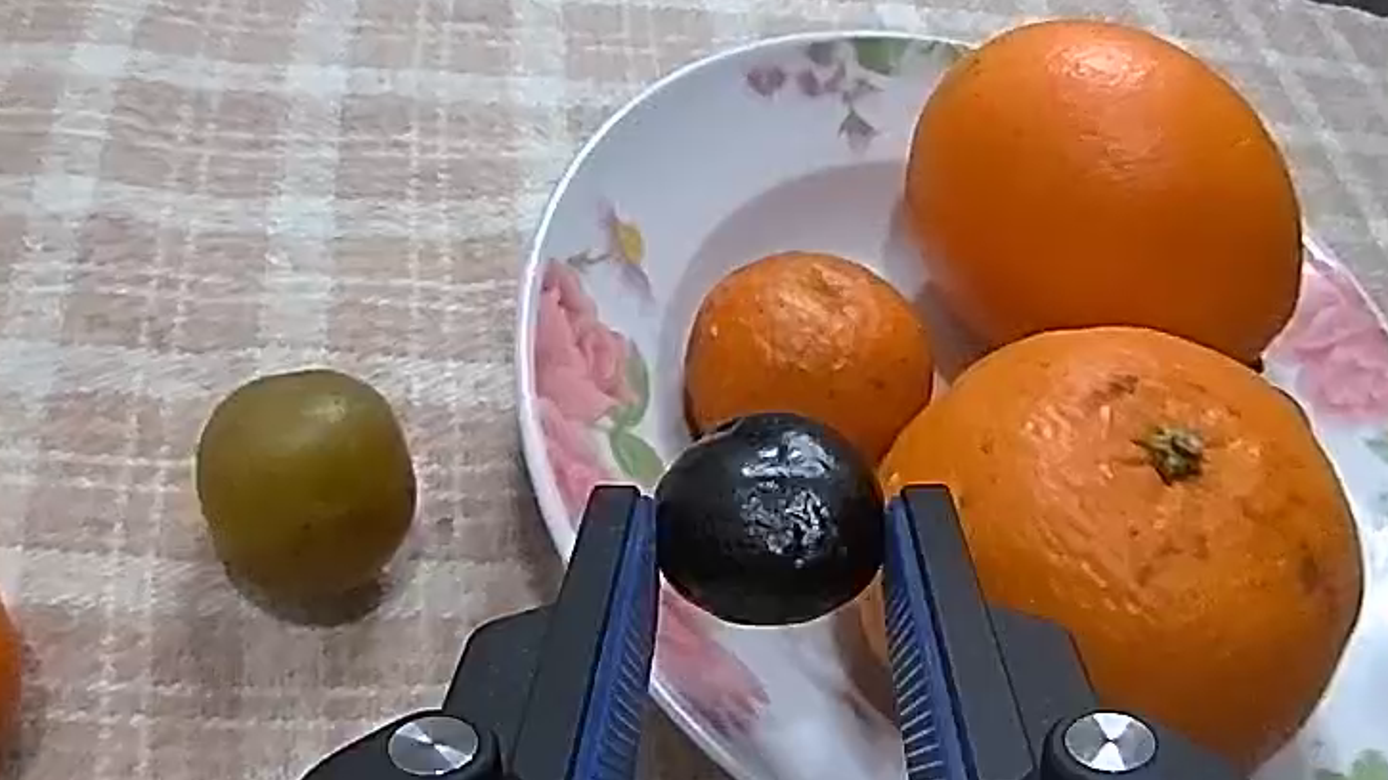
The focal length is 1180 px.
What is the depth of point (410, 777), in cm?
7.4
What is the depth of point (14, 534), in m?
0.149
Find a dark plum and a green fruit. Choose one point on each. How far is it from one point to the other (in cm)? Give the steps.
Dark plum: pixel (769, 522), depth: about 11.7 cm
Green fruit: pixel (301, 509), depth: about 14.6 cm
Offset in the image plane: about 6.4 cm
Depth offset = 14.6 - 11.7 = 2.9 cm
Total distance = sqrt(offset in the image plane^2 + depth offset^2) = sqrt(6.4^2 + 2.9^2) = 7.0 cm
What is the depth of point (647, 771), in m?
0.156
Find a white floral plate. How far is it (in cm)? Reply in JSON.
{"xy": [603, 251], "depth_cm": 18.8}
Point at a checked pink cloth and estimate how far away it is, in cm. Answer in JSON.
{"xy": [29, 98], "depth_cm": 20.6}
